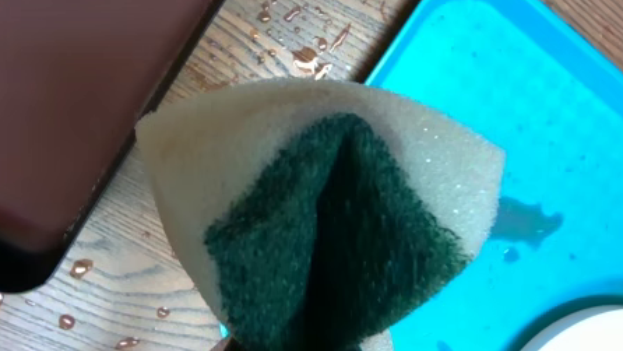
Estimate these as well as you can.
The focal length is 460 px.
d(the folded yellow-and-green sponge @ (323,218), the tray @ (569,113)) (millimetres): 316
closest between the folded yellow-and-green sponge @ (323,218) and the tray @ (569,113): folded yellow-and-green sponge
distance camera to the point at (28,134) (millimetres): 254
